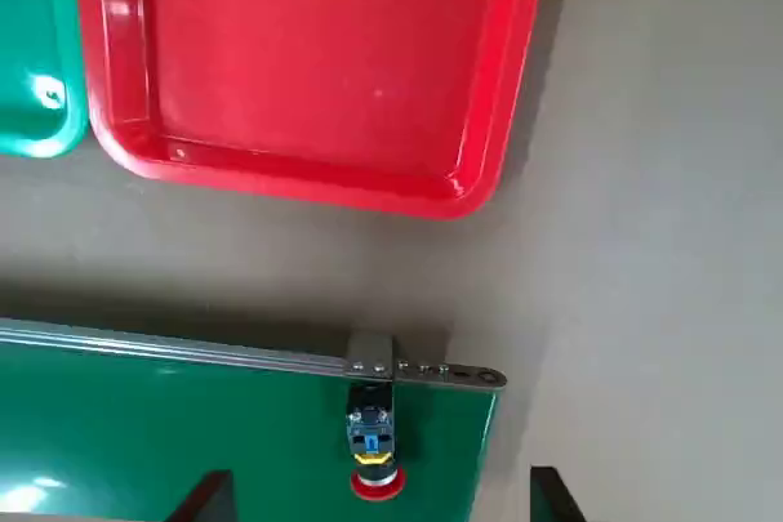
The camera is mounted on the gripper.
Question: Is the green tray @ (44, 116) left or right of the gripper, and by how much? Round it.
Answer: left: 24 centimetres

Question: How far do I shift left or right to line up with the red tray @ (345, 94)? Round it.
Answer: left: 4 centimetres

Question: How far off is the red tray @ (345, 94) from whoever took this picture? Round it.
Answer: 34 centimetres

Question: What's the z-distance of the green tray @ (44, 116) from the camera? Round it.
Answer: 33 centimetres

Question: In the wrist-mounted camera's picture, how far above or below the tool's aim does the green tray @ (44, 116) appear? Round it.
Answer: up: 15 centimetres

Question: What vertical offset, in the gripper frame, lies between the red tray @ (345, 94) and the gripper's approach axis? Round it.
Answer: up: 17 centimetres

